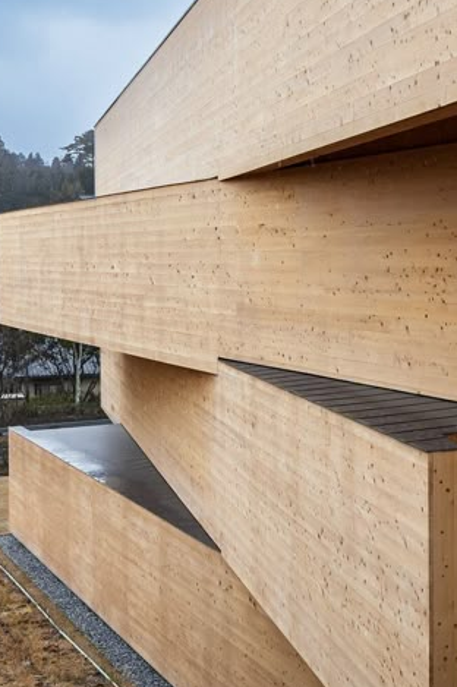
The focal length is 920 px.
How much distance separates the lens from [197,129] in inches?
372

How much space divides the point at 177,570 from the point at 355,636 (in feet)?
16.4

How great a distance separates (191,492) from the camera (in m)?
8.95

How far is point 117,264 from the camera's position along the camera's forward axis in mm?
9632

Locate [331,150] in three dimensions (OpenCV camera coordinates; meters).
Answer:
(0.63, -1.17, 5.52)

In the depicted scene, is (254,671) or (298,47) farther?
(254,671)

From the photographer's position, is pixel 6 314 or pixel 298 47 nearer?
pixel 298 47

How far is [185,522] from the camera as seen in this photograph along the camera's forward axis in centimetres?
977

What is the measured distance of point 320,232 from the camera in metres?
6.64

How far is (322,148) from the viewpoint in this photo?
18.0ft

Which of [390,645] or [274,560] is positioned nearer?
[390,645]

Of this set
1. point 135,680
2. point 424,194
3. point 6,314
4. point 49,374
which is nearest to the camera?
point 424,194

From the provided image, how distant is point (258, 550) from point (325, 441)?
5.68 ft

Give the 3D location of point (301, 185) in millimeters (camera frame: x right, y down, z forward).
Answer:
(542, -1184, 6821)

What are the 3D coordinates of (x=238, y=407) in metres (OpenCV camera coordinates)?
(0.07, 0.49, 7.05)

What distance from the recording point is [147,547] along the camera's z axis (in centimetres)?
1035

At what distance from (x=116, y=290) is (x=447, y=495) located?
246 inches

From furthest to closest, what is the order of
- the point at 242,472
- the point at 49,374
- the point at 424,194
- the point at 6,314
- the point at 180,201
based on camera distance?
1. the point at 49,374
2. the point at 6,314
3. the point at 180,201
4. the point at 242,472
5. the point at 424,194

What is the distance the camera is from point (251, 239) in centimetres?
742

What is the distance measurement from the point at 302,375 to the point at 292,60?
2.30 meters

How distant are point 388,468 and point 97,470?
885 centimetres

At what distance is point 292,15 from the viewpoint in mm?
5852

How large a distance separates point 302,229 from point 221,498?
238cm
